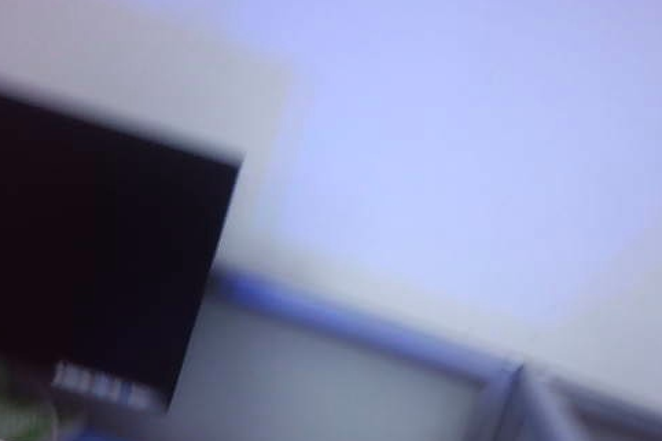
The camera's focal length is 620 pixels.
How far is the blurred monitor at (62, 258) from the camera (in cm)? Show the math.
Actual size ≈ 29.9 cm
Opposite edges: (31, 362), (103, 123)
Size in the image = √((103 - 31)² + (362 - 123)²) = 250 px
Depth = focal length · actual size / size in the image = 620 · 29.9 / 250 = 74.2 cm
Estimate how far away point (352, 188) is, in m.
0.83
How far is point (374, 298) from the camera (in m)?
0.84
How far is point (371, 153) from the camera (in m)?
0.82
